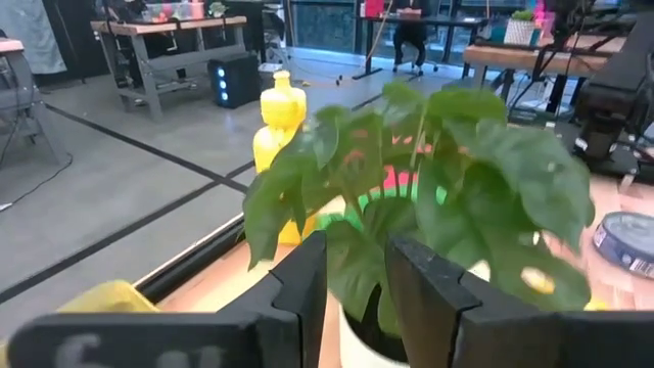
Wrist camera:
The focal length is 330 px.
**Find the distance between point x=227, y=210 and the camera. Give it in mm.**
1970 mm.

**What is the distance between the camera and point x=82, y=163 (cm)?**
250.4 cm.

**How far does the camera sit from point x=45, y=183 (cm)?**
224.4 cm.

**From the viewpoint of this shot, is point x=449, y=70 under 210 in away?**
Yes.

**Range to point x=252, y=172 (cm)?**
237.5 cm.

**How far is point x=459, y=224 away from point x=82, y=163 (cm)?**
306.9 cm.

